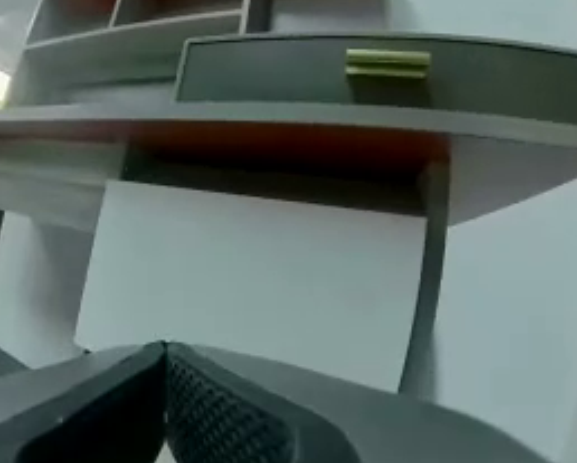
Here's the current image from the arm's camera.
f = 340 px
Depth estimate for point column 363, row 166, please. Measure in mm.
218 mm.
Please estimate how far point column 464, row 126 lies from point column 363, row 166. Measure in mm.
73 mm.
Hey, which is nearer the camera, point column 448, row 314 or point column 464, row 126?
Point column 464, row 126.
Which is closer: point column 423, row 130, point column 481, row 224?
Point column 423, row 130.
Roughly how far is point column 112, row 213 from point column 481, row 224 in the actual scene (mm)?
566 mm.
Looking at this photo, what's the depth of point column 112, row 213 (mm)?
201 mm.
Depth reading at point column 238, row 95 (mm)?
179 mm.
